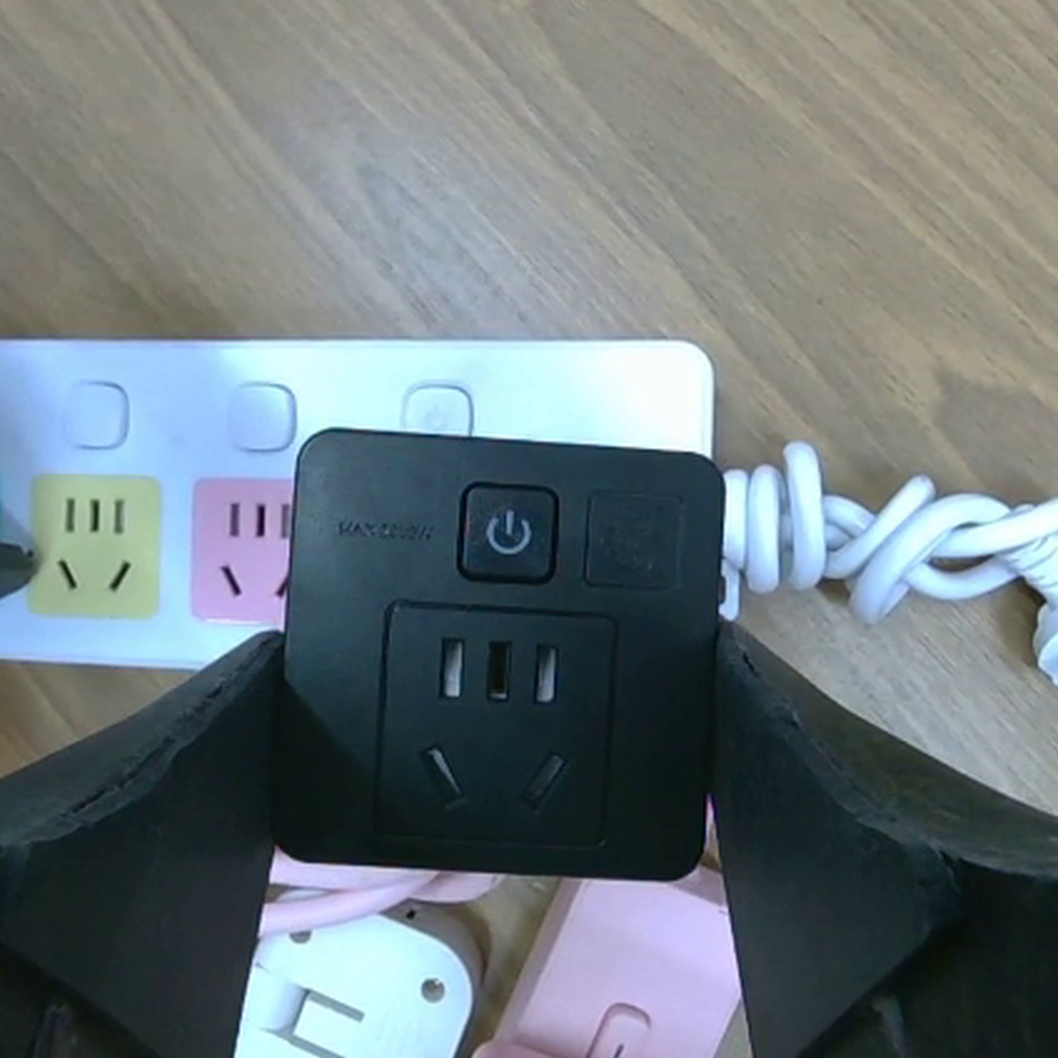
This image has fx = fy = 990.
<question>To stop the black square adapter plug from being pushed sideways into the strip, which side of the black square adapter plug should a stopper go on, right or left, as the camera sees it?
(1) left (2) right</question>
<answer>1</answer>
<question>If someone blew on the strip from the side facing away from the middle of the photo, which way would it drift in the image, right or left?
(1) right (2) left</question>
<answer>1</answer>
